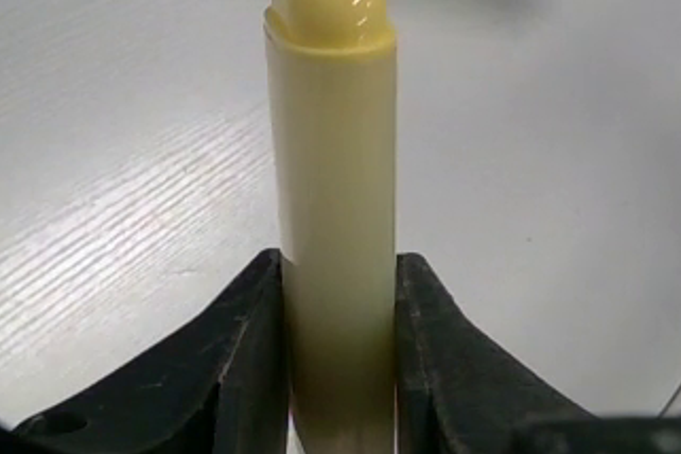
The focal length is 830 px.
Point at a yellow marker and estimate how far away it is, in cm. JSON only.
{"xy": [329, 32], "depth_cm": 10.0}
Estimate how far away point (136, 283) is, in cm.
39.3
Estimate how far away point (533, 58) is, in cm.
56.4
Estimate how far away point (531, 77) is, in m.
0.56
